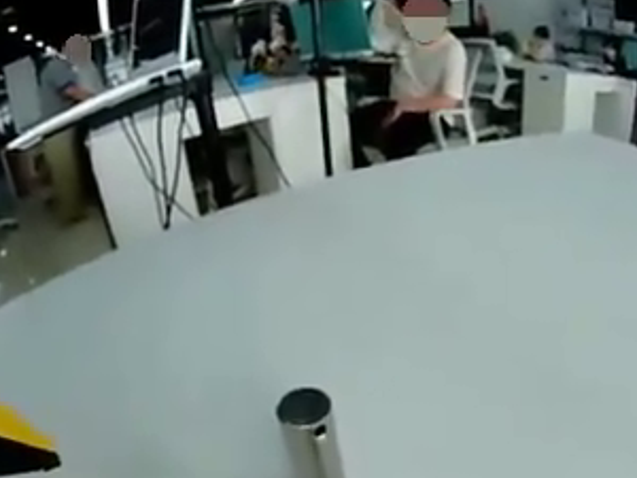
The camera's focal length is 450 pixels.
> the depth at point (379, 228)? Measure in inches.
16.8 inches.
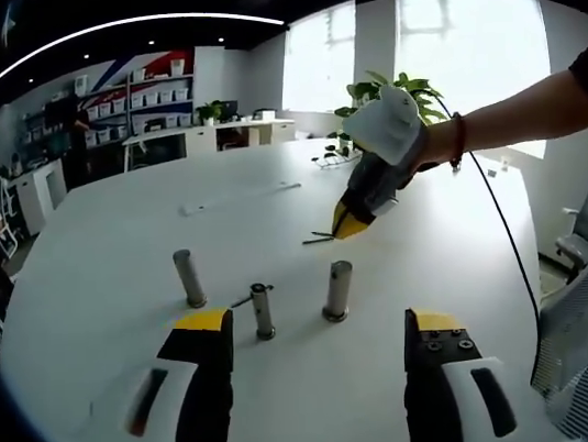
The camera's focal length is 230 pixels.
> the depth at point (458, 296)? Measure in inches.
9.0 inches.
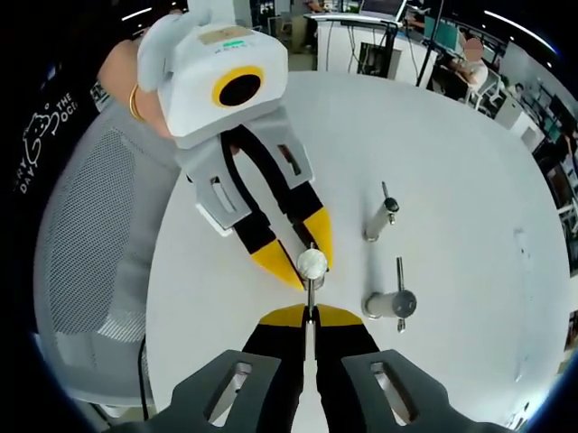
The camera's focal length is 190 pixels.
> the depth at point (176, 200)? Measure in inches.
8.7 inches.
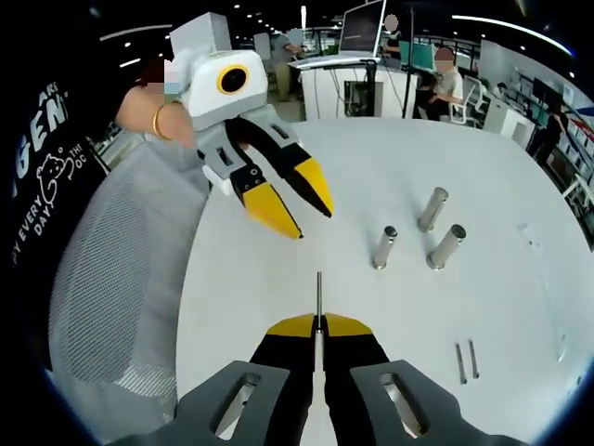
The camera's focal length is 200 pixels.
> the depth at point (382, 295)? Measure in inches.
7.6 inches.
